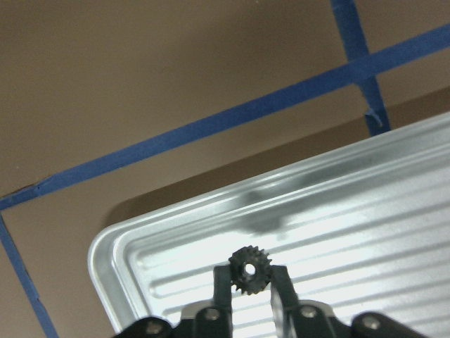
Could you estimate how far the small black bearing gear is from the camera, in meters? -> 0.153 meters.
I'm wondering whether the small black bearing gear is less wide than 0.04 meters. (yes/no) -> Yes.
